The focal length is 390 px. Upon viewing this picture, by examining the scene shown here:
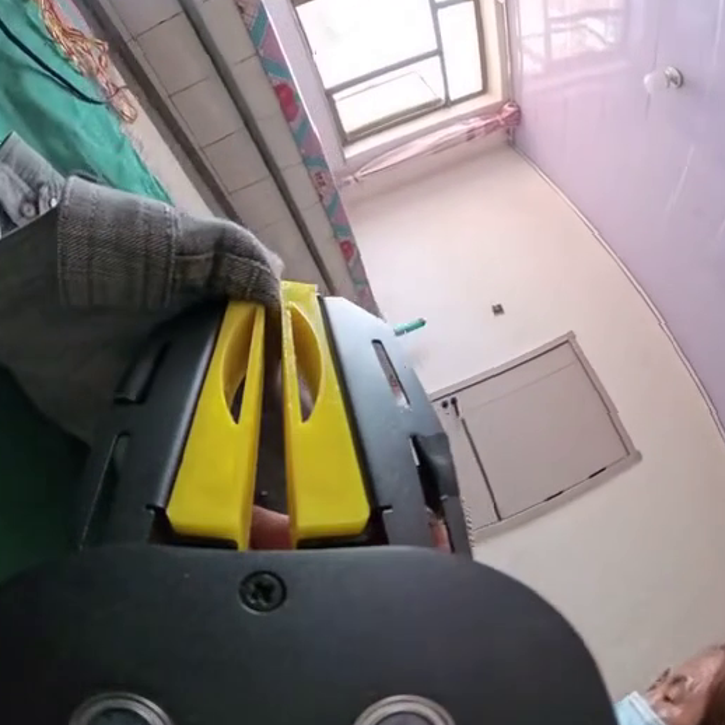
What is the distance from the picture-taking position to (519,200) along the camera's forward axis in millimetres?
3868

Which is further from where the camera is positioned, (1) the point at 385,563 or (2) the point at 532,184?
(2) the point at 532,184

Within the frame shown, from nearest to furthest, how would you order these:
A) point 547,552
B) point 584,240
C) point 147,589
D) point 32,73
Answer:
1. point 147,589
2. point 32,73
3. point 547,552
4. point 584,240

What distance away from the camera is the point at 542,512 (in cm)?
300.5

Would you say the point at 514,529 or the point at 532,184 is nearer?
the point at 514,529

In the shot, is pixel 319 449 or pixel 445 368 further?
pixel 445 368

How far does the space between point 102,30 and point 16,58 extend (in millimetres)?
899

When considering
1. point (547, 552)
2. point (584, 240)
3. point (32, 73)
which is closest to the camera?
point (32, 73)

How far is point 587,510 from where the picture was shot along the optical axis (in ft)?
9.65

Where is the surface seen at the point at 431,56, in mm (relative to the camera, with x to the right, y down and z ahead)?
(864, -2975, 3207)

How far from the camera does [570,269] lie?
358.2cm

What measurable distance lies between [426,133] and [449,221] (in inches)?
36.53

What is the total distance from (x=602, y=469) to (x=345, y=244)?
2850mm

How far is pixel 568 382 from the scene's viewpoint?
10.811 ft

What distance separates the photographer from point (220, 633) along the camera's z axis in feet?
0.15

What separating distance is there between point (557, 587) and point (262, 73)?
3612 millimetres

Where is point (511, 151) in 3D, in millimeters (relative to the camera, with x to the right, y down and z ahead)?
(1846, -2321, 4068)

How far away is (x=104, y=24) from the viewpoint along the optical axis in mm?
725

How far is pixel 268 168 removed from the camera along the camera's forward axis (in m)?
1.40

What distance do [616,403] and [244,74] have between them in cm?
362.6

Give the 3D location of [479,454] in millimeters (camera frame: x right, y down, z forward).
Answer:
(957, 749, 3185)

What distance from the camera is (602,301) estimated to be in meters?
3.44

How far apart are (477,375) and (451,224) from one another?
5.154ft
